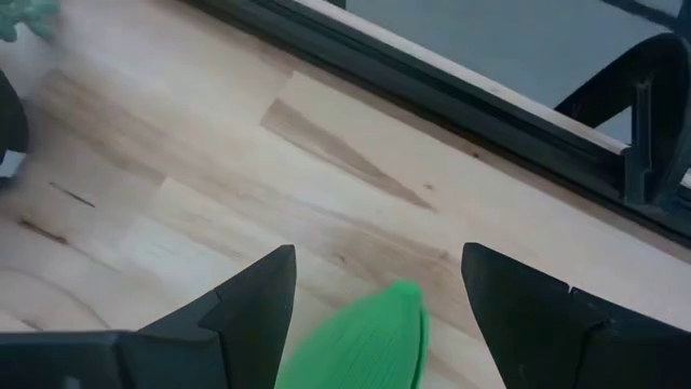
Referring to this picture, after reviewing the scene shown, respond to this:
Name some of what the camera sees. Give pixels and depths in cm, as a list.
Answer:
- green vegetable (362, 337): 13.0 cm

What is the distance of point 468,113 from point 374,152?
5.4 cm

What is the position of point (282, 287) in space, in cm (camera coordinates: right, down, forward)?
(-1.6, 2.3, 8.9)

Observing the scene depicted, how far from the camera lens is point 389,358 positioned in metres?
0.127

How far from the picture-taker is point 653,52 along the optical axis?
18.5cm

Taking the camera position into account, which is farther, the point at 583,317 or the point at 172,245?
the point at 172,245

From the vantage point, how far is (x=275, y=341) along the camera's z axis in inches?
3.35

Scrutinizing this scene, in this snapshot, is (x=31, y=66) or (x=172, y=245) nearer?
(x=172, y=245)

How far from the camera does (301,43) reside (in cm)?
19.6

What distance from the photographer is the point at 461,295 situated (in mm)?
174

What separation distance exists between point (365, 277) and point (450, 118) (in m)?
0.096

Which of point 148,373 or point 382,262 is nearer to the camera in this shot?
point 148,373

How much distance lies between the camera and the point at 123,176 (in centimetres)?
18.0

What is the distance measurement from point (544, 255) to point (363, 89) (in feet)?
0.439

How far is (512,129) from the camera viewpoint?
0.606ft

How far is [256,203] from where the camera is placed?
181 mm

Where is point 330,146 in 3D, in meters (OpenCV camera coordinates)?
(-0.009, -0.028, 0.192)

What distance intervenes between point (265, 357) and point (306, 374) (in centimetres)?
5.4
